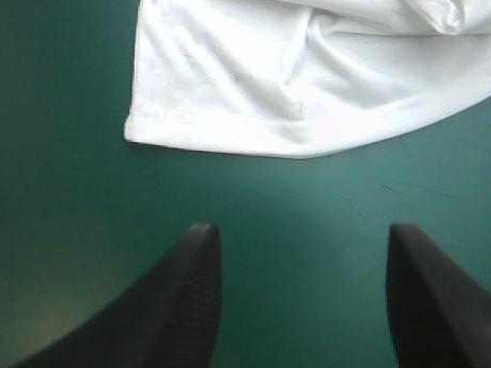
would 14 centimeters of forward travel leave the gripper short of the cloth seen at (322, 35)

Yes

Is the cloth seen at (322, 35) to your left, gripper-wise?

No

